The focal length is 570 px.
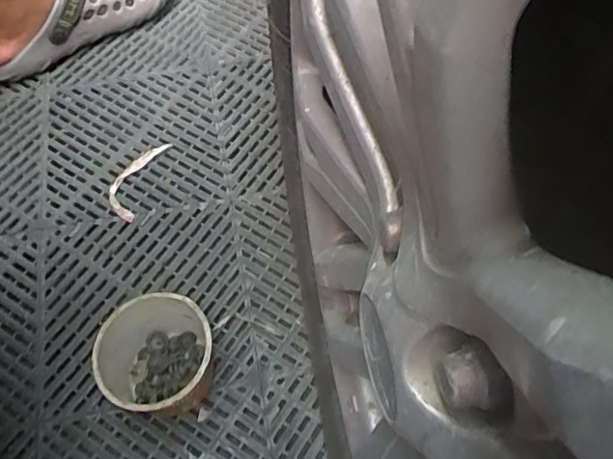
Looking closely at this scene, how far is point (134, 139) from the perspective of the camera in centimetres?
64.8

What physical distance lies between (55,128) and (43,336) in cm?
24.7

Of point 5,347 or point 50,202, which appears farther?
point 50,202

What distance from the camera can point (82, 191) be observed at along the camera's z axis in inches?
24.17

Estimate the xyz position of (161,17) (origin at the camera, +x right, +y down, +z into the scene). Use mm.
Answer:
(-190, -279, 746)

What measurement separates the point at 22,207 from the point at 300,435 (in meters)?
0.38

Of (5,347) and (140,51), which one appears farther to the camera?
(140,51)

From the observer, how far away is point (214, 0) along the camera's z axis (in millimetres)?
759

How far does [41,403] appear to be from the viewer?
533mm

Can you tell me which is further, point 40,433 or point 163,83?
point 163,83

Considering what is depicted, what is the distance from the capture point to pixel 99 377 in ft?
1.46

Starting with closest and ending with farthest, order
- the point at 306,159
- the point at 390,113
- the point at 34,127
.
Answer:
the point at 390,113, the point at 306,159, the point at 34,127

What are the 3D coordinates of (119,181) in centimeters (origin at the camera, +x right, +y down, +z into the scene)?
(-20.4, -5.2, 61.8)

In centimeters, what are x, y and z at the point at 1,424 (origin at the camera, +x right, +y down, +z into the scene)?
(-27.5, 17.6, 51.2)

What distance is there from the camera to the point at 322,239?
0.42 meters

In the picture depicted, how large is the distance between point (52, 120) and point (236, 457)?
436 mm

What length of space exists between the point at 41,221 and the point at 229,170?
0.669ft

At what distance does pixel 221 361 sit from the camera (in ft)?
1.76

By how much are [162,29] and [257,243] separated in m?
0.33

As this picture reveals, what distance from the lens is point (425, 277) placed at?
0.20 m

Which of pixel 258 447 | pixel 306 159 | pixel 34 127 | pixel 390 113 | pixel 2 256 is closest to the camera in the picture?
pixel 390 113

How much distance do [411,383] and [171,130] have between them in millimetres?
515

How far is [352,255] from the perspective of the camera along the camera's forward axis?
34.3 cm
